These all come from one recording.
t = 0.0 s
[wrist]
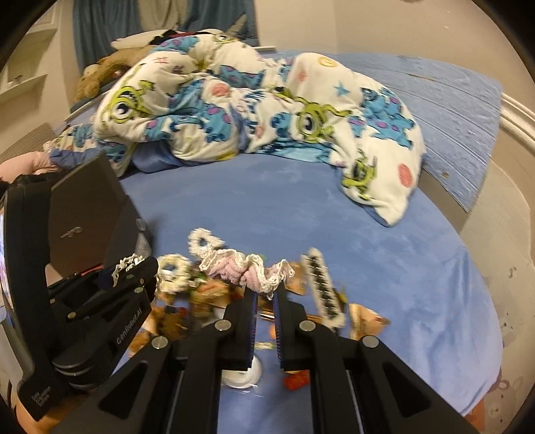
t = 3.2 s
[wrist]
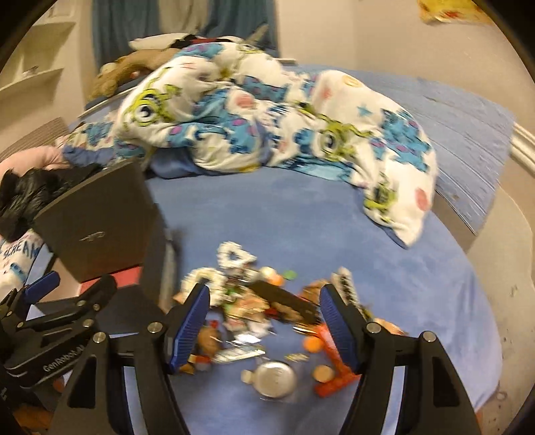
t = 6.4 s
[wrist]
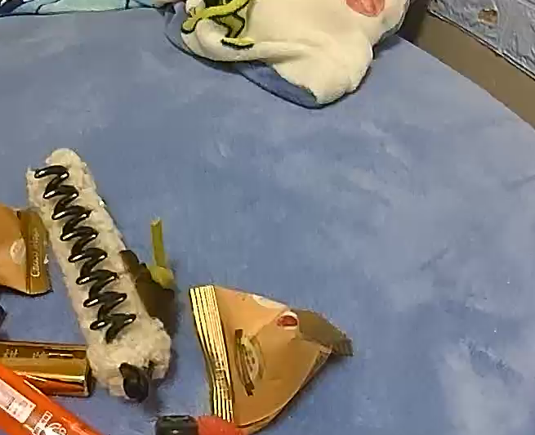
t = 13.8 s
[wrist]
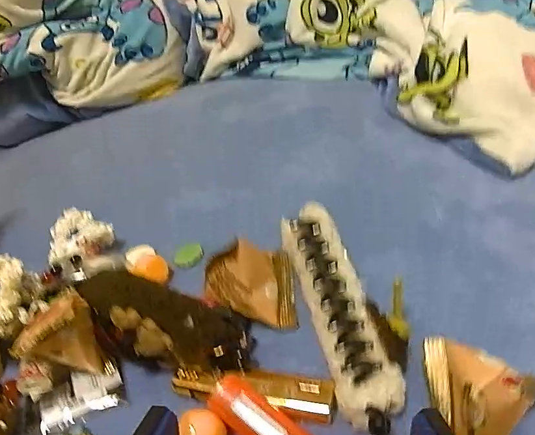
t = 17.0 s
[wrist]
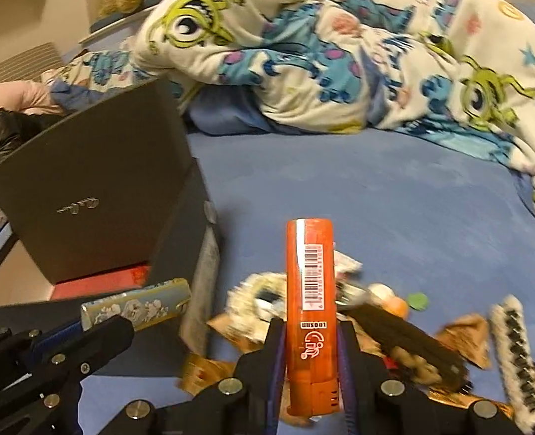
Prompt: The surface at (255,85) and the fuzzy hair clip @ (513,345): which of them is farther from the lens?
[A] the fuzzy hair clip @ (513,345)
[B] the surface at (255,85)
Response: B

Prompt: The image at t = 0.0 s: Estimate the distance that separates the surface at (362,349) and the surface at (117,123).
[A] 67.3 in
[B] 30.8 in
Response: B

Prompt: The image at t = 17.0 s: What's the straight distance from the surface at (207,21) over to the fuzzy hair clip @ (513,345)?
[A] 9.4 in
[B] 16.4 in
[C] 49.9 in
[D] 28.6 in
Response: D

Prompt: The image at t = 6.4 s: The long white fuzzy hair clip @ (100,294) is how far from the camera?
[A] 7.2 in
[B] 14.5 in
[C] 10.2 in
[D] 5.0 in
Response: A

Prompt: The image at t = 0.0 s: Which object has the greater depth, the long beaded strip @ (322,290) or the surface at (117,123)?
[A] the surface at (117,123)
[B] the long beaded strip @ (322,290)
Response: A

